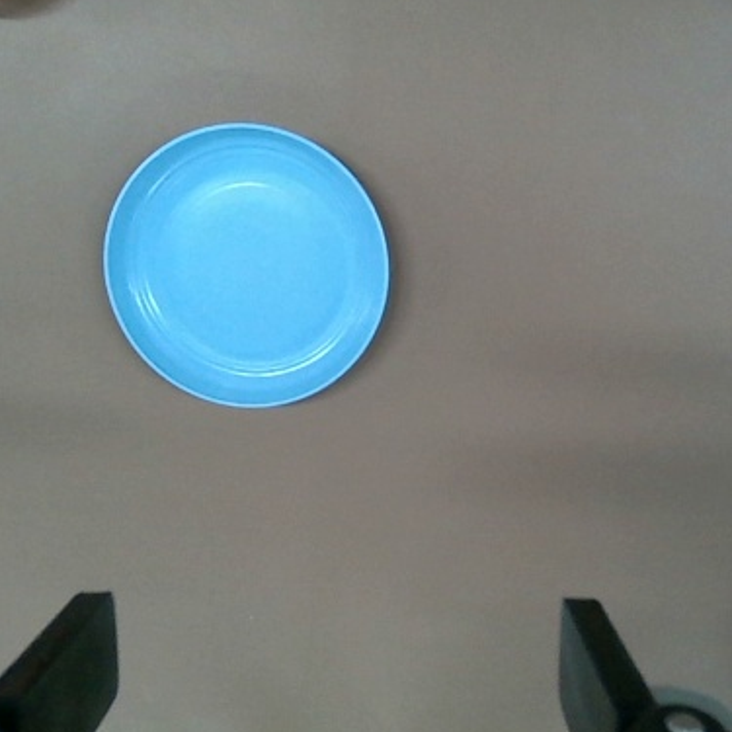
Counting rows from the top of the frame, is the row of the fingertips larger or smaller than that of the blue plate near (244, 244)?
larger
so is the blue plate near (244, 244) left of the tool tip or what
yes
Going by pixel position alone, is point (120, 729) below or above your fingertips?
below
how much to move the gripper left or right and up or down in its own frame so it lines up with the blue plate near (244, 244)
0.093 m to the left; 0.084 m up
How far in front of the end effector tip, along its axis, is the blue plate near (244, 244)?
approximately 0.389 m
